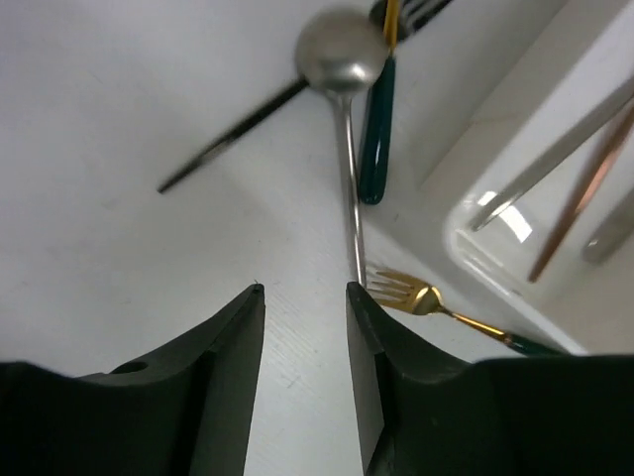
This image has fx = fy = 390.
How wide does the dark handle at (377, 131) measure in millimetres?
15 millimetres

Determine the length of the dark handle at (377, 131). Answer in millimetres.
75 millimetres

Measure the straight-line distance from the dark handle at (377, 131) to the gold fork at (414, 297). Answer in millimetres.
108 millimetres

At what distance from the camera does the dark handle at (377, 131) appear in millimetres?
225 millimetres

